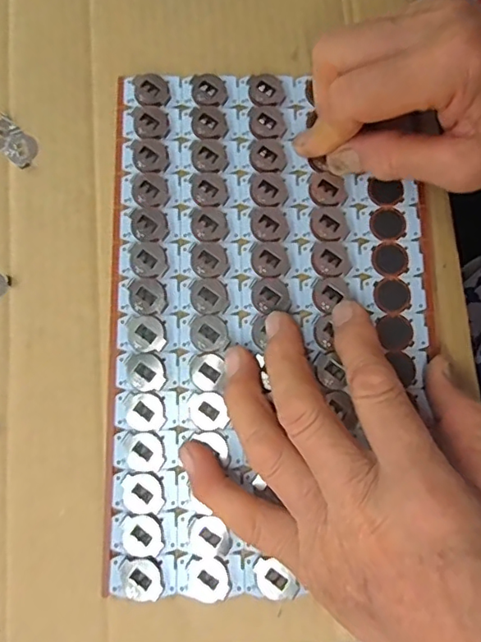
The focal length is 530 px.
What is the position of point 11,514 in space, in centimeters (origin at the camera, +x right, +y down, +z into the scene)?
(-10.7, 8.9, 25.2)

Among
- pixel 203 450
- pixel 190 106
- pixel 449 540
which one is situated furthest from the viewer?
pixel 190 106

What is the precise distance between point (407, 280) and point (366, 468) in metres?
0.099

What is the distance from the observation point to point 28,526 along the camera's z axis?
252mm

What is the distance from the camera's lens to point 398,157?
0.778ft

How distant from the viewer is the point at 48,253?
0.863 feet

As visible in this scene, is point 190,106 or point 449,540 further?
point 190,106

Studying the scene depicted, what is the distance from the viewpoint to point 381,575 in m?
0.205

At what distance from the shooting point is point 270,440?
21.8 centimetres

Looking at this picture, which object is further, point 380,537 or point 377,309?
point 377,309

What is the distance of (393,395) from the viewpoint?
0.211 m

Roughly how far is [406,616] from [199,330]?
0.142 metres

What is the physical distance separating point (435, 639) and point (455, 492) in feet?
0.190

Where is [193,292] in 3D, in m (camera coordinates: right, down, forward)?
(-0.023, -0.014, 0.258)

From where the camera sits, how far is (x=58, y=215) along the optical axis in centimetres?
26.5

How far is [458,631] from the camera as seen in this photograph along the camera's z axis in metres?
0.202

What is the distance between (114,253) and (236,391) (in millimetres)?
92

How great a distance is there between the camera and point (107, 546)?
248mm

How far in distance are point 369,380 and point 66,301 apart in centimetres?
15.0

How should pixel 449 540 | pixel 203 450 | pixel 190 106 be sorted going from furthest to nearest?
pixel 190 106 → pixel 203 450 → pixel 449 540

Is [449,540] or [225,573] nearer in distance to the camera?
[449,540]

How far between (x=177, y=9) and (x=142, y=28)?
22 millimetres

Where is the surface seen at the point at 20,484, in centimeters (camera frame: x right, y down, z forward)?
(-10.4, 7.6, 25.3)
